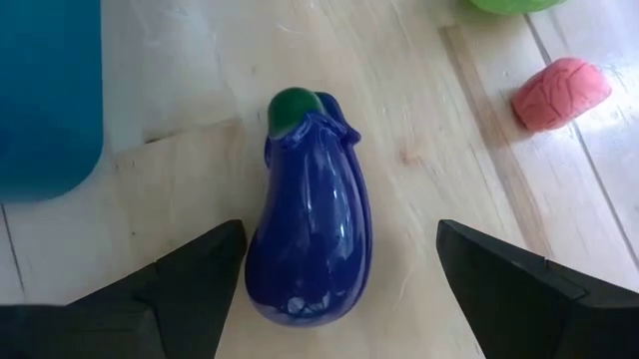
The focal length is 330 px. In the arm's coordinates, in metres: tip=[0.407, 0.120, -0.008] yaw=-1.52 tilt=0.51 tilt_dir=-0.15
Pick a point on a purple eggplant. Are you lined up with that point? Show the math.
Purple eggplant: at (308, 234)
Where the gripper would land: (349, 234)
Gap right in the picture ~ -0.016 m
Gap up in the picture ~ 0.000 m
Picture right, in the arm's axes = (cos(yaw), sin(yaw)) = (cos(-1.52), sin(-1.52)) = (0.051, -0.999)
Picture up, in the arm's axes = (-sin(yaw), cos(yaw)) = (0.999, 0.051)
Move = gap right * picture right + gap up * picture up = -0.016 * (0.051, -0.999) + 0.000 * (0.999, 0.051) = (-0.001, 0.016) m
Goal = tip + move = (0.407, 0.120) + (-0.001, 0.016) = (0.406, 0.136) m
Length of the move = sqrt((-0.001)**2 + 0.016**2) = 0.016 m
Lined up (within 0.02 m)? 0.016 < 0.02, so yes
